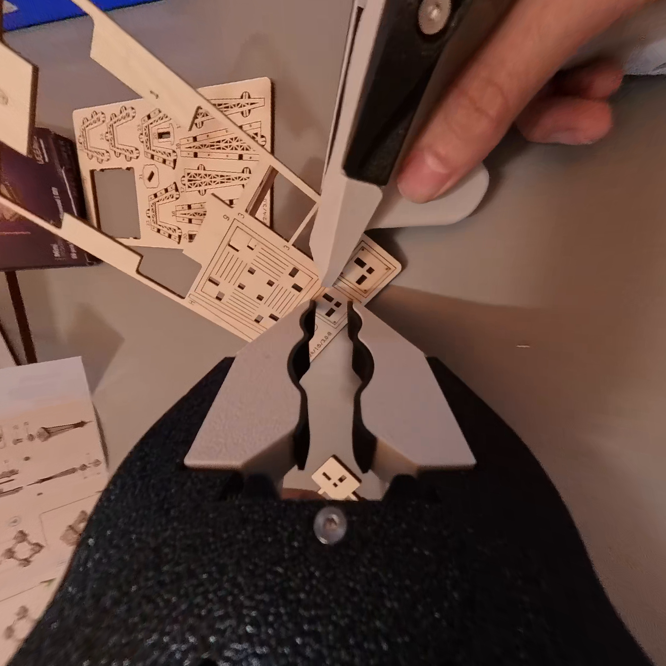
depth check: the sheet near (252,281) vs the instruction page near (39,450), which is farther
Answer in a sentence.
Comparing the sheet near (252,281) with the instruction page near (39,450), the object at greater depth is the instruction page.
What's the camera-distance offset of the dark box near (36,202) beyond the point at (241,411)? Answer in a sentence.
Relative to the camera, the dark box near (36,202) is deeper than the point at (241,411) by 0.122 meters.
Give me the depth of the point at (318,595). Answer in a sentence.
The distance between the camera and the point at (318,595) comes out to 0.042 meters.
In this picture, how far from the camera is the point at (345,245)? Answer in a sentence.
The distance from the camera to the point at (345,245) is 0.111 meters.
Guess how far the point at (529,172) is from the lens. Answer in a sentence.
The point at (529,172) appears at a camera distance of 0.119 meters.
How far from the camera would you say the point at (239,171) is? Answer in a sentence.
The point at (239,171) lies at roughly 0.165 meters from the camera.
depth from camera for the point at (15,509)
Answer in a sentence.
The camera sees the point at (15,509) at a depth of 0.248 meters.
